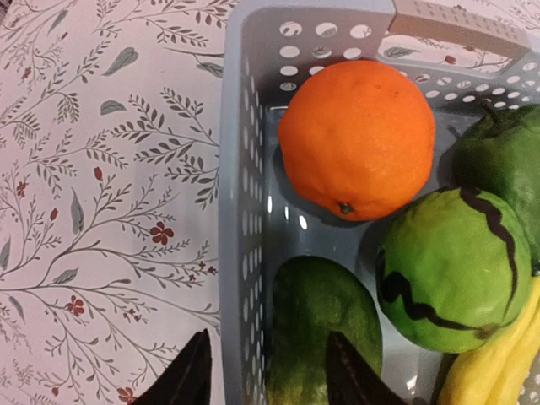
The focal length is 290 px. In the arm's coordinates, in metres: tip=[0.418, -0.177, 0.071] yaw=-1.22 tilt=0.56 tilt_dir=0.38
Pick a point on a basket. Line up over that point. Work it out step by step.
Basket: pixel (282, 41)
Spot straight below the gripper: (270, 316)
Error right in the image ≈ 0.006 m
Error up in the image ≈ 0.120 m
Image right, in the arm's axes = (cos(yaw), sin(yaw)) = (cos(-1.22), sin(-1.22)) = (0.344, -0.939)
Image up, in the arm's axes = (-sin(yaw), cos(yaw)) = (0.939, 0.344)
Move = error right × image right + error up × image up = 0.006 × (0.344, -0.939) + 0.120 × (0.939, 0.344) = (0.115, 0.036) m
Goal = tip + move = (0.418, -0.177) + (0.115, 0.036) = (0.533, -0.141) m
Length of the move = √(0.115² + 0.036²) = 0.121 m
Lined up to begin with (within 0.02 m)? 0.121 ≥ 0.02, so no
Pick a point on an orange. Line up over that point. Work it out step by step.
Orange: pixel (357, 128)
Spot straight below the gripper: (270, 316)
Error right in the image ≈ 0.033 m
Error up in the image ≈ 0.078 m
Image right, in the arm's axes = (cos(yaw), sin(yaw)) = (cos(-1.22), sin(-1.22)) = (0.344, -0.939)
Image up, in the arm's axes = (-sin(yaw), cos(yaw)) = (0.939, 0.344)
Move = error right × image right + error up × image up = 0.033 × (0.344, -0.939) + 0.078 × (0.939, 0.344) = (0.085, -0.004) m
Goal = tip + move = (0.418, -0.177) + (0.085, -0.004) = (0.503, -0.181) m
Length of the move = √(0.085² + (-0.004)²) = 0.085 m
Lined up to begin with (within 0.02 m)? 0.085 ≥ 0.02, so no
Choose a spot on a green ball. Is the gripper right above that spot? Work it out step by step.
Green ball: pixel (454, 278)
Spot straight below the gripper: (270, 316)
Error right in the image ≈ 0.067 m
Error up in the image ≈ 0.023 m
Image right, in the arm's axes = (cos(yaw), sin(yaw)) = (cos(-1.22), sin(-1.22)) = (0.344, -0.939)
Image up, in the arm's axes = (-sin(yaw), cos(yaw)) = (0.939, 0.344)
Move = error right × image right + error up × image up = 0.067 × (0.344, -0.939) + 0.023 × (0.939, 0.344) = (0.045, -0.055) m
Goal = tip + move = (0.418, -0.177) + (0.045, -0.055) = (0.463, -0.232) m
Length of the move = √(0.045² + (-0.055)²) = 0.071 m
Lined up (within 0.02 m)? 0.071 ≥ 0.02, so no
